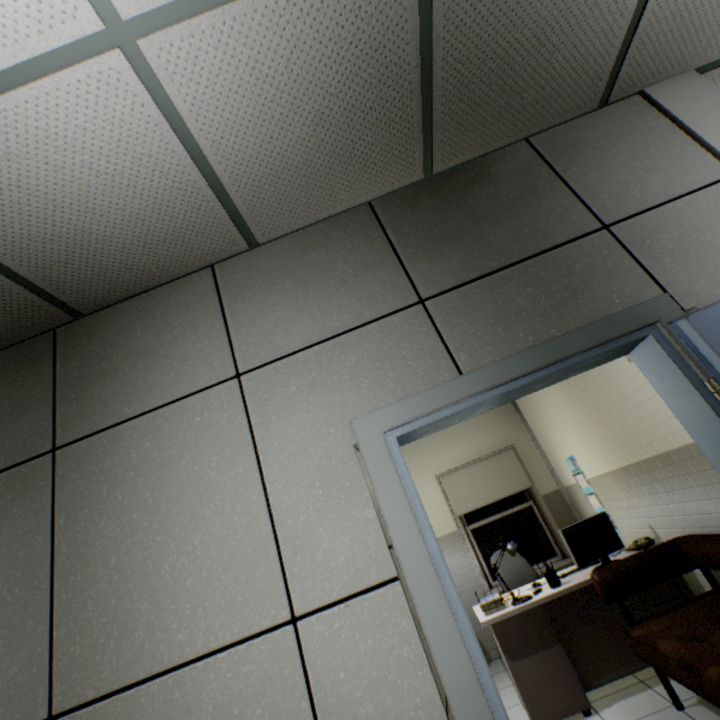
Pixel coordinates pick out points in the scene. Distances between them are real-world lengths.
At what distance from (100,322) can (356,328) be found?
4.59 feet

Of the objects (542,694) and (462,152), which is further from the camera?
(542,694)

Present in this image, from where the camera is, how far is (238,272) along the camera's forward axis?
6.71 ft

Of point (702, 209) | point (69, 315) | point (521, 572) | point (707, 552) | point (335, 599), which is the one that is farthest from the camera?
point (521, 572)

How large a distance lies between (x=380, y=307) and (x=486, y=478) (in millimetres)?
5051

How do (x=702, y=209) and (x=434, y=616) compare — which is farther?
(x=702, y=209)

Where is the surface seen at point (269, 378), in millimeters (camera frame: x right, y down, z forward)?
(-409, 82, 1756)

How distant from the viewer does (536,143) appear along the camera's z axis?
6.70 feet

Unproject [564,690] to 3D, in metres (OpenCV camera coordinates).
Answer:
(1.72, 2.78, 3.23)

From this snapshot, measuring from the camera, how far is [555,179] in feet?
6.32

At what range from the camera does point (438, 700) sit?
1.20m

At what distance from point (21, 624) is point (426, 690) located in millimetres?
1549

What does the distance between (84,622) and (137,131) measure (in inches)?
72.6

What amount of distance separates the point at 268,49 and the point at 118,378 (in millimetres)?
1560

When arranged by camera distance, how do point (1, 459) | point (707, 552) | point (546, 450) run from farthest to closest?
1. point (546, 450)
2. point (707, 552)
3. point (1, 459)

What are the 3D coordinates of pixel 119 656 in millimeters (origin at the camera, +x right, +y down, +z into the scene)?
(-866, 1071, 1406)

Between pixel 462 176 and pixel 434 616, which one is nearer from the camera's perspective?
pixel 434 616

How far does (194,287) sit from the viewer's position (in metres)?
2.05

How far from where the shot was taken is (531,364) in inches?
60.4

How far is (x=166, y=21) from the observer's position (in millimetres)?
1201

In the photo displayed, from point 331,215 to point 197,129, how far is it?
762 mm

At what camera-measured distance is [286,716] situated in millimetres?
1247

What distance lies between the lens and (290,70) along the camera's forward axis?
141 centimetres
